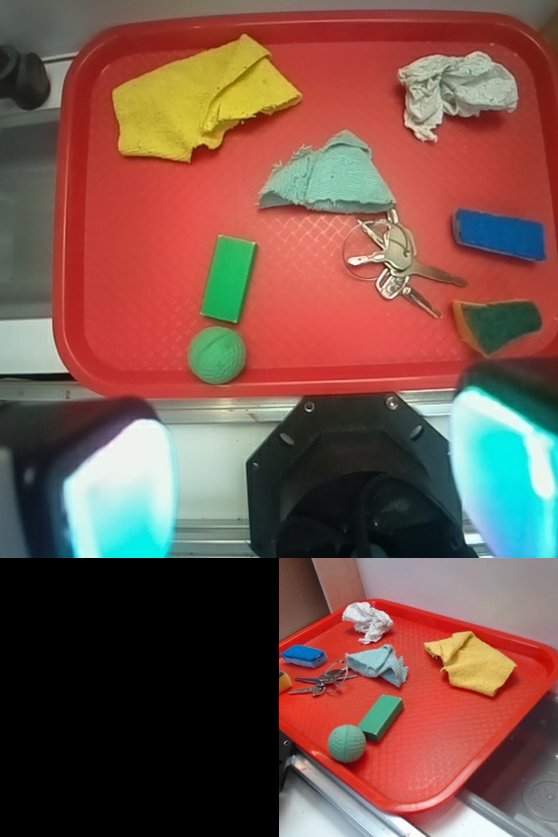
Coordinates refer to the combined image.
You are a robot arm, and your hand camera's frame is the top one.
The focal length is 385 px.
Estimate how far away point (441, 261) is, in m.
0.296
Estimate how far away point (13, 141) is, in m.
0.303
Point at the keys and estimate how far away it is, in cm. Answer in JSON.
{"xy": [397, 262], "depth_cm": 29.3}
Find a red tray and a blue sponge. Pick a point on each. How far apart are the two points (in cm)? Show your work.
Red tray: pixel (80, 233), depth ≈ 29.3 cm
Blue sponge: pixel (499, 234), depth ≈ 27.9 cm
Gap in the image plane ≈ 31.9 cm
Depth gap = 29.3 - 27.9 = 1.4 cm
Distance = √(gap in the image plane² + depth gap²) = √(31.9² + 1.4²) = 31.9 cm
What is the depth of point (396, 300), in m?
0.293
